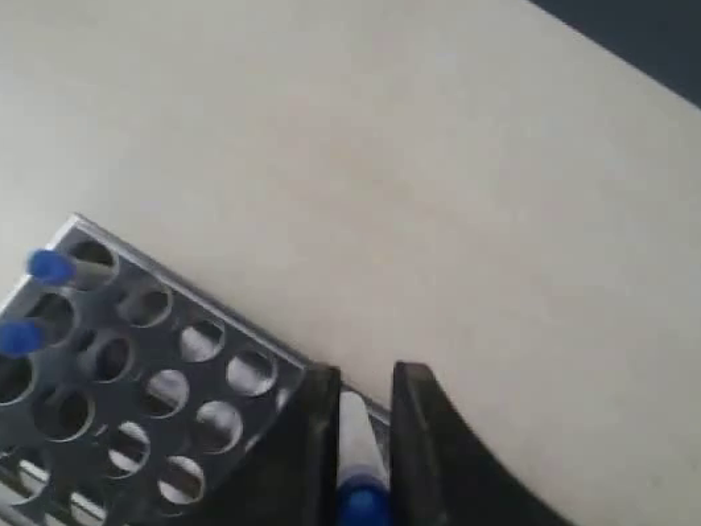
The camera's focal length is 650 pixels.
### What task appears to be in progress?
The gripper appears to be placing a capped tube into a metal rack or removing one from it.

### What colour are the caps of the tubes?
The caps of the tubes are blue.

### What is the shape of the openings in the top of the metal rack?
Round, circular holes

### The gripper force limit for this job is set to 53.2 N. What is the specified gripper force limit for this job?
The specified gripper force limit is 53.2 N.

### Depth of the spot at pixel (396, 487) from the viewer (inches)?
4.3 inches

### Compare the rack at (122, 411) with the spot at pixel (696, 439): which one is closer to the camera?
the rack at (122, 411)

